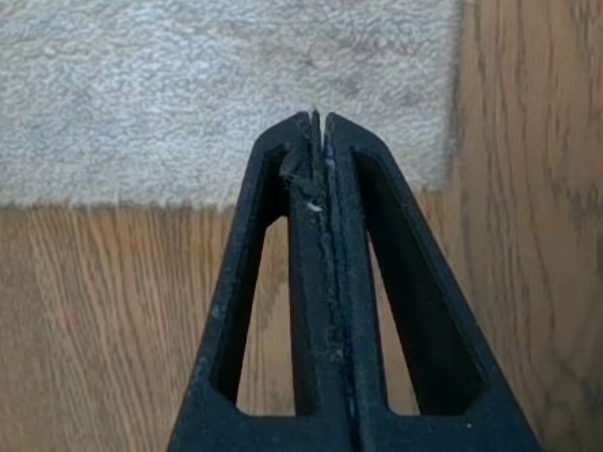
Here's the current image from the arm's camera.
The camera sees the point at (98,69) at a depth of 43.9 centimetres.
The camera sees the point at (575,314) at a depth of 52.4 centimetres.
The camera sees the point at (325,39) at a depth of 42.8 centimetres.
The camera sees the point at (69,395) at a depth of 54.3 centimetres.
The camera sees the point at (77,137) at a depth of 45.4 centimetres.
